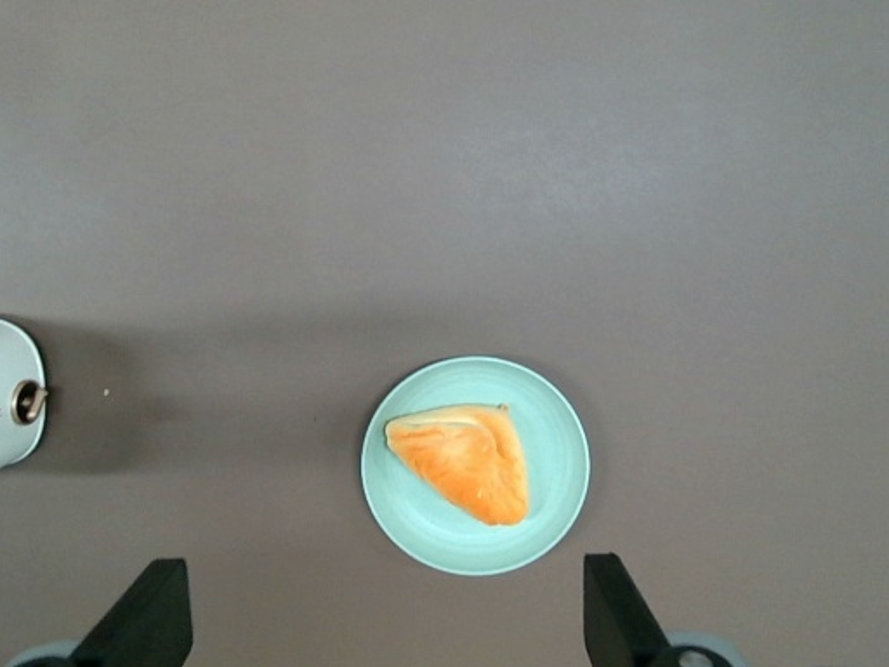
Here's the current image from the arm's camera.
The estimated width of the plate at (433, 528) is 200 millimetres.
